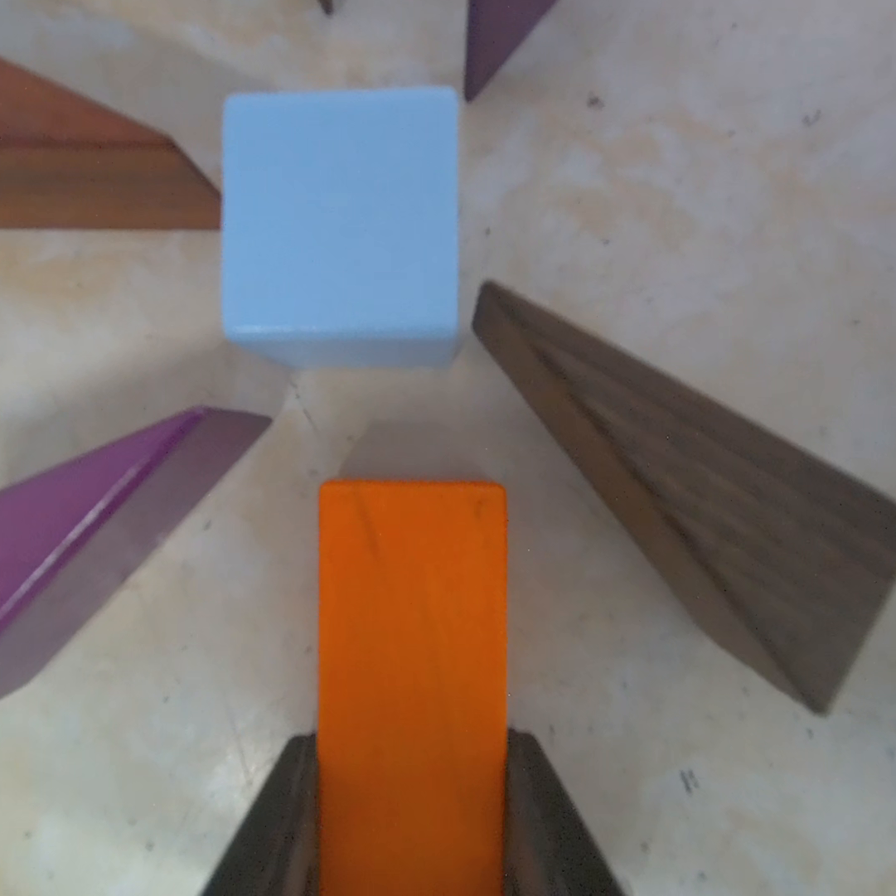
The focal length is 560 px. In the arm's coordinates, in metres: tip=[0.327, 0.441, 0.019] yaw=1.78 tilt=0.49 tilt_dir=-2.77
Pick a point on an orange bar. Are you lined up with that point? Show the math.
Orange bar: pixel (413, 538)
Where the gripper would land: (419, 748)
Gap right in the image ≈ 0.000 m
Gap up in the image ≈ 0.036 m
Image right, in the arm's axes = (cos(yaw), sin(yaw)) = (cos(1.78), sin(1.78)) = (-0.208, 0.978)
Image up, in the arm's axes = (-sin(yaw), cos(yaw)) = (-0.978, -0.208)
Move = gap right × image right + gap up × image up = 0.000 × (-0.208, 0.978) + 0.036 × (-0.978, -0.208) = (-0.035, -0.007) m
Target = tip + move = (0.327, 0.441) + (-0.035, -0.007) = (0.292, 0.434) m
Length of the move = √((-0.035)² + (-0.007)²) = 0.036 m
Lined up (within 0.02 m)? 0.036 ≥ 0.02, so no
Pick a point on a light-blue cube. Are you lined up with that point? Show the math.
Light-blue cube: pixel (341, 165)
Where the gripper would land: (419, 748)
Gap right in the image ≈ -0.009 m
Gap up in the image ≈ 0.083 m
Image right, in the arm's axes = (cos(yaw), sin(yaw)) = (cos(1.78), sin(1.78)) = (-0.208, 0.978)
Image up, in the arm's axes = (-sin(yaw), cos(yaw)) = (-0.978, -0.208)
Move = gap right × image right + gap up × image up = -0.009 × (-0.208, 0.978) + 0.083 × (-0.978, -0.208) = (-0.079, -0.026) m
Target = tip + move = (0.327, 0.441) + (-0.079, -0.026) = (0.248, 0.415) m
Length of the move = √((-0.079)² + (-0.026)²) = 0.083 m
Lined up (within 0.02 m)? 0.083 ≥ 0.02, so no
